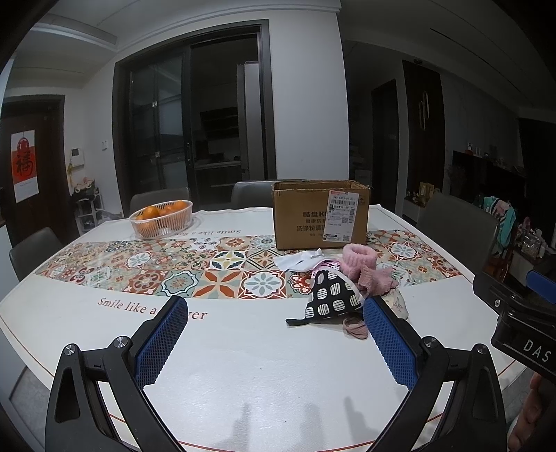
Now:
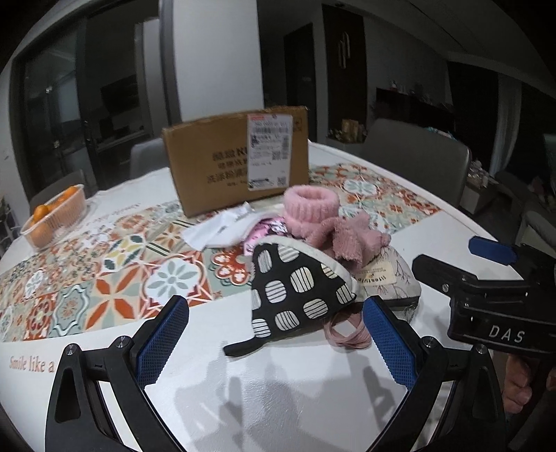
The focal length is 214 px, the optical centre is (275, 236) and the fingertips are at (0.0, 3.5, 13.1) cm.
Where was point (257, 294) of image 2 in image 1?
[312, 294]
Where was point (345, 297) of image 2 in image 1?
[353, 301]
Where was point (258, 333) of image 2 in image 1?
[307, 315]
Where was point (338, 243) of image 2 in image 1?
[360, 278]
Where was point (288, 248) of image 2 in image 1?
[333, 273]
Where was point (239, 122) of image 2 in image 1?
[323, 194]
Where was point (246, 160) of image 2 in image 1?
[324, 220]
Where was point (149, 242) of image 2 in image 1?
[249, 259]
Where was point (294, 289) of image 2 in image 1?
[331, 293]
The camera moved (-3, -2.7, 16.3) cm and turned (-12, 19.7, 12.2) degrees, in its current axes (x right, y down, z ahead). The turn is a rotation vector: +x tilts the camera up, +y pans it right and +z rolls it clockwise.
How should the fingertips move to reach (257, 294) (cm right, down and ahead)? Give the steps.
In image 1: (312, 294)
Lens distortion: small
Corrected for the turn = (312, 294) rotated by (12, -19.7, -12.2) degrees = (244, 247)
Parallax in y = 247 − 294 = -47 px
Pixels from centre = 247 − 236 = 11 px
Depth = (focal length × move down − pixels from centre × move ahead) / parallax = (214 × (-2.7) − 11 × 16.3) / (-47) = (-577.8 − 179.3) / (-47) = -757.1 / (-47) = 16.1 cm
Right of the camera = (x − centre x) × depth / focal length = (257 − 275) × 16.1 / 214 = -1.4 cm
Down from the camera = (y − centre y) × depth / focal length = (294 − 236) × 16.1 / 214 = 4.4 cm
Offset = (right, down, depth) − fingertips = (-1.4, 4.4, 16.1) − (0.0, 3.5, 13.1) = (-1.4, 0.9, 3.0) cm
If I closed now, would that point be between the fingertips? no
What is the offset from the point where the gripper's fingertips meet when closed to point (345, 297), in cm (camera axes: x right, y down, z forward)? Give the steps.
In image 1: (353, 301)
Lens distortion: too large to triangulate
Depth by eye ≈ 13.9 cm
Right of the camera ≈ 4.8 cm
Down from the camera ≈ 4.2 cm
Offset = (right, down, depth) − fingertips = (4.8, 4.2, 13.9) − (0.0, 3.5, 13.1) = (4.8, 0.7, 0.8) cm
If I closed now, would that point be between the fingertips? maybe
